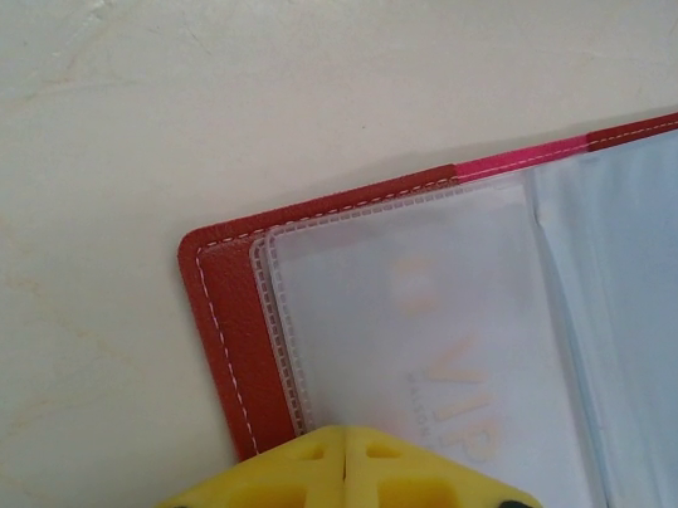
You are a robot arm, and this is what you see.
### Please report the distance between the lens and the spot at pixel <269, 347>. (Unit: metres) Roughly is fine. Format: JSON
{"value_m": 0.09}

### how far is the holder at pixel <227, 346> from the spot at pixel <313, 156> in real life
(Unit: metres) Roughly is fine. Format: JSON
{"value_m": 0.04}

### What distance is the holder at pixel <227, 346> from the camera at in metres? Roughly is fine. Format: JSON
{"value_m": 0.09}

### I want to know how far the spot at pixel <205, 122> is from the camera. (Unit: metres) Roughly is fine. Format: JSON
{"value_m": 0.09}

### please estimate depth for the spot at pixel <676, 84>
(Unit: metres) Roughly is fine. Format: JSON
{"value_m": 0.14}

